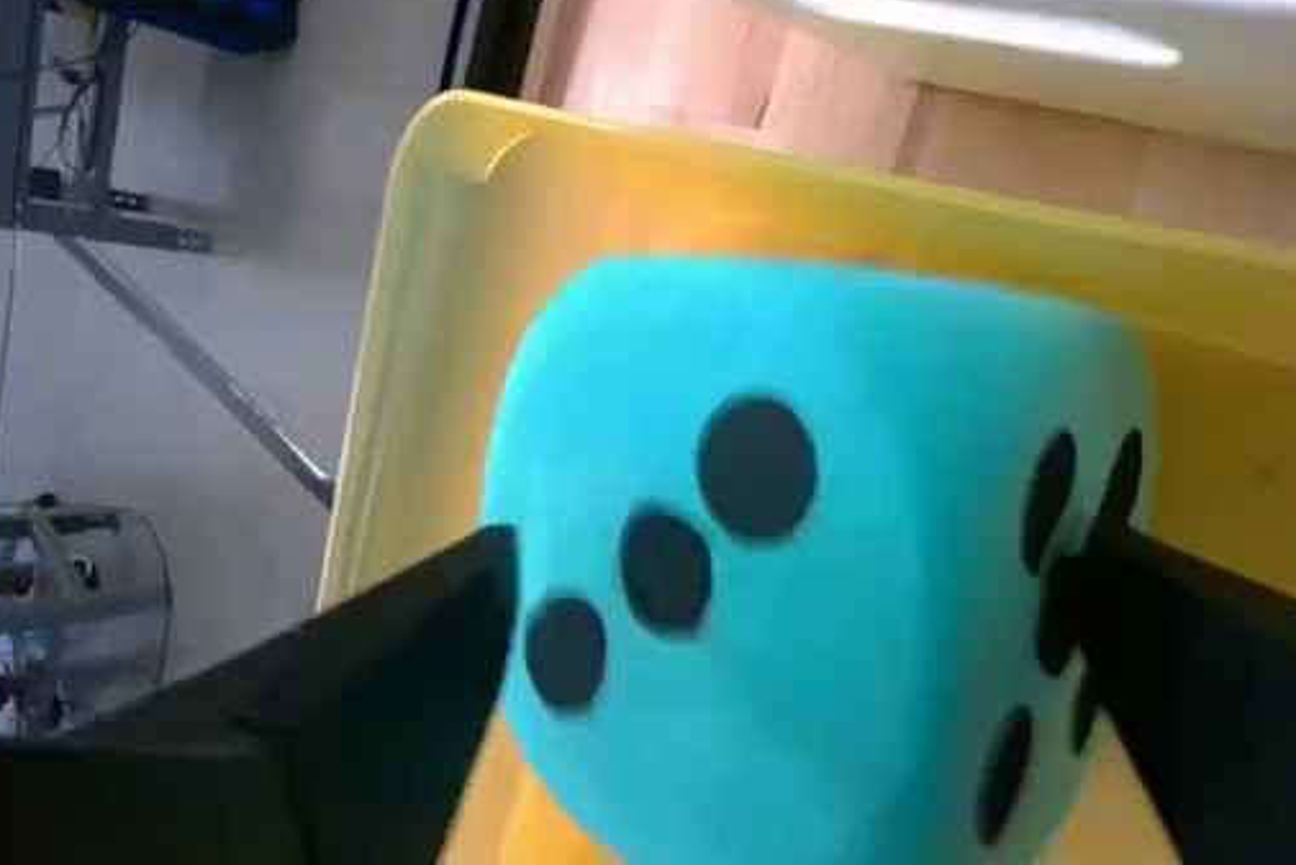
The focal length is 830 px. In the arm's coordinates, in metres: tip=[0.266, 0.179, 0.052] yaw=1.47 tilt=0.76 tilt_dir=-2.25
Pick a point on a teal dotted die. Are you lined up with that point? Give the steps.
Teal dotted die: pixel (817, 450)
Spot straight below the gripper: (795, 555)
Error right in the image ≈ 0.014 m
Error up in the image ≈ 0.014 m
Image right, in the arm's axes = (cos(yaw), sin(yaw)) = (cos(1.47), sin(1.47)) = (0.101, 0.995)
Image up, in the arm's axes = (-sin(yaw), cos(yaw)) = (-0.995, 0.101)
Move = error right × image right + error up × image up = 0.014 × (0.101, 0.995) + 0.014 × (-0.995, 0.101) = (-0.013, 0.015) m
New position = tip + move = (0.266, 0.179) + (-0.013, 0.015) = (0.253, 0.194) m
Length of the move = √((-0.013)² + 0.015²) = 0.01985 m
Lined up (within 0.02 m)? 0.01985 < 0.02, so yes
